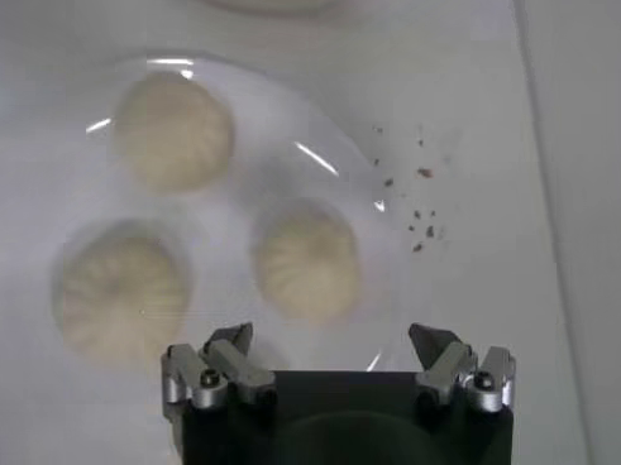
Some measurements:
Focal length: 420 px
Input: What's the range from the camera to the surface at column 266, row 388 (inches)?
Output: 5.7 inches.
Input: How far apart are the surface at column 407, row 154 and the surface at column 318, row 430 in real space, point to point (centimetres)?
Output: 30.2 centimetres.
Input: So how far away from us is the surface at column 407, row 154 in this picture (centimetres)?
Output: 38.6 centimetres.
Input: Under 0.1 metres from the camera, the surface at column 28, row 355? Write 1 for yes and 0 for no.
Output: 0
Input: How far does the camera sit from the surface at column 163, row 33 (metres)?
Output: 0.328 metres.
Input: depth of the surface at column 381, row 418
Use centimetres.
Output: 13.6 centimetres.
